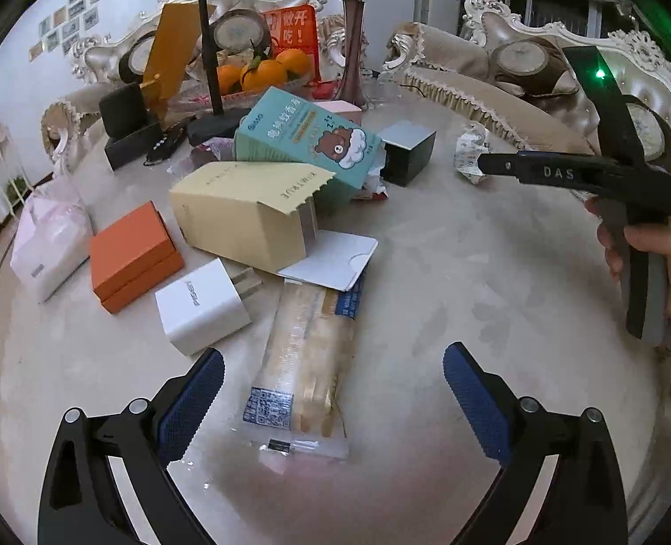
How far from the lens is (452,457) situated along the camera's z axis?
10.0 cm

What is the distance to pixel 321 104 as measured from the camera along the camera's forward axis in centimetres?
21.3

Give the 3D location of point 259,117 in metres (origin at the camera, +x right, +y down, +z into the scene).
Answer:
(-0.046, -0.094, 0.142)

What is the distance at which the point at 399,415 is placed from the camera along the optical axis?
116 millimetres

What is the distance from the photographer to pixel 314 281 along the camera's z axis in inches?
5.46

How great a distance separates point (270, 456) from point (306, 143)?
16.7cm

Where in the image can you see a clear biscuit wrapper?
[304, 365]

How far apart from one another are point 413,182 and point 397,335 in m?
0.161

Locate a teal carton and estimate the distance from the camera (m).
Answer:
(307,140), 0.147 m

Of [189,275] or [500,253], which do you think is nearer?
[189,275]

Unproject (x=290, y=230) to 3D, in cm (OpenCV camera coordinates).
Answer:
(-2.2, -2.1, 13.4)

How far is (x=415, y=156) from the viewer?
8.82 inches

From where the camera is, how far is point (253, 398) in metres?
0.109

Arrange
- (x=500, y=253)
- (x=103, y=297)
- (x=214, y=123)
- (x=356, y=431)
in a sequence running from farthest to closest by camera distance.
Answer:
(x=214, y=123), (x=500, y=253), (x=103, y=297), (x=356, y=431)

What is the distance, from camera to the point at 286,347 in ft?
0.399

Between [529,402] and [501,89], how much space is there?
1480 mm

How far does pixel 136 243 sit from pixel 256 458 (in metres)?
0.153

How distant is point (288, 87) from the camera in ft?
1.269

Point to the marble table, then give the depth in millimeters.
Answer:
[466,277], 171 millimeters

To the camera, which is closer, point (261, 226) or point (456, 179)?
point (261, 226)

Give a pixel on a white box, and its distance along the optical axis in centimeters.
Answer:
[201, 305], 12.3 centimeters

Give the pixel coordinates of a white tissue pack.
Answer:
(48, 241)

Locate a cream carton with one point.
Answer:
(245, 219)
